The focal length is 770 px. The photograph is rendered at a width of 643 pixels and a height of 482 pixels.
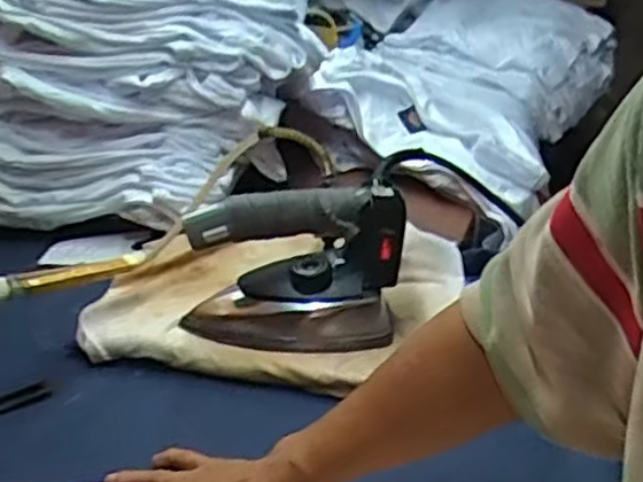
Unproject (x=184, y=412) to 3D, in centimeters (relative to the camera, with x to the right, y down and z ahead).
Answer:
(-12.2, 15.3, 67.4)

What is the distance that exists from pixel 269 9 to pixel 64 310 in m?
0.414

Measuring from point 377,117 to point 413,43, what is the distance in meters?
0.424

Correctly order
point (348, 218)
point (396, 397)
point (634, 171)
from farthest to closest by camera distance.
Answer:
point (348, 218) > point (396, 397) > point (634, 171)

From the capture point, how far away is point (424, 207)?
93.2cm

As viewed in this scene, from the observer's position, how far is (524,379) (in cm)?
40.1

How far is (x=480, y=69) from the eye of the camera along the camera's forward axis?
1.331 metres

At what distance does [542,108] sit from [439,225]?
0.475m

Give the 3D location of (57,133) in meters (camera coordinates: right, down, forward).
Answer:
(-0.315, -0.128, 0.911)

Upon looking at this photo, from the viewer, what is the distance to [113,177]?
90.9 centimetres

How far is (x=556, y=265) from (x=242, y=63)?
23.43 inches

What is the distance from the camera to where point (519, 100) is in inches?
50.41

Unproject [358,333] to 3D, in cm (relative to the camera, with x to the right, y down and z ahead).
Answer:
(3.4, 8.4, 69.4)

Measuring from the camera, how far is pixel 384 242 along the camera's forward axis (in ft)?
2.195

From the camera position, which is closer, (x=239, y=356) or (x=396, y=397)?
(x=396, y=397)

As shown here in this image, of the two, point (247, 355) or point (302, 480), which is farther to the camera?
point (247, 355)

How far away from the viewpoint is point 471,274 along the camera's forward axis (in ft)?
2.651

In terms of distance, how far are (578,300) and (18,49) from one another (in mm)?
757

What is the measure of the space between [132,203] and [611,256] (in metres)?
0.665

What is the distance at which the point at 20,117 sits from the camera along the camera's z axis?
36.12 inches

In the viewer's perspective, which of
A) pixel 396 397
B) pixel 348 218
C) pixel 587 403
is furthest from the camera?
pixel 348 218

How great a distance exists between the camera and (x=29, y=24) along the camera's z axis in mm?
876

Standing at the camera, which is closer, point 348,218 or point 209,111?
point 348,218
